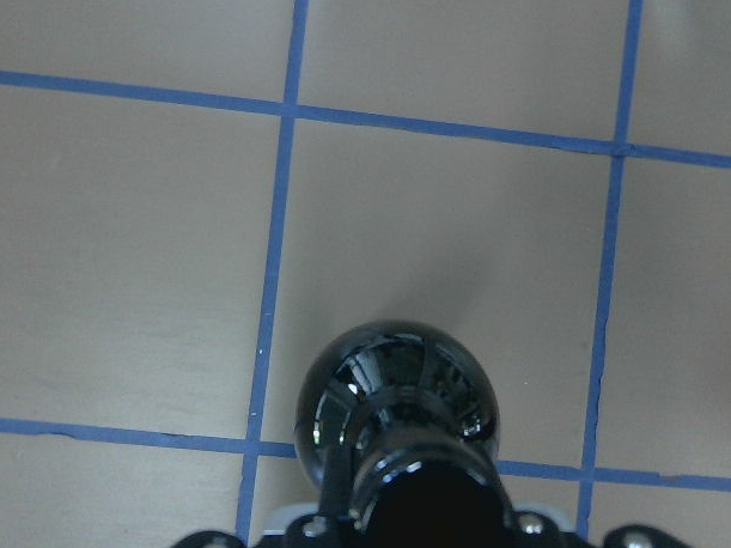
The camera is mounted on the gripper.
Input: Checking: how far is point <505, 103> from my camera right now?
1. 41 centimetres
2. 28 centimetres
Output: 1
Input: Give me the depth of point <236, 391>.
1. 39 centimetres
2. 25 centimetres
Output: 1
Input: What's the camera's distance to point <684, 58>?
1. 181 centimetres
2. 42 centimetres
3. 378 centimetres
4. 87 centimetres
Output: 2
